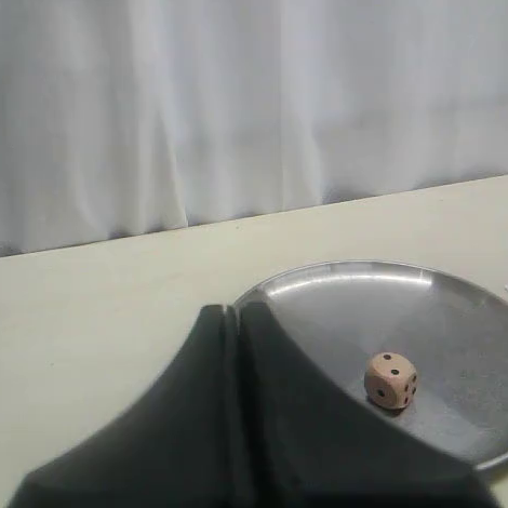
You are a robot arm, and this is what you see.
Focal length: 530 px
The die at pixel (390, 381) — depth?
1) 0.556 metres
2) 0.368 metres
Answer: 2
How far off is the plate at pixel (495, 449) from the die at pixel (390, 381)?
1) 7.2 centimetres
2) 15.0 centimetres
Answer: 1
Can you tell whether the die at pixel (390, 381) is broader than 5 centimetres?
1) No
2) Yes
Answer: 1
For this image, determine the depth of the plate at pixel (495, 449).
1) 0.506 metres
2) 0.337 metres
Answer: 2
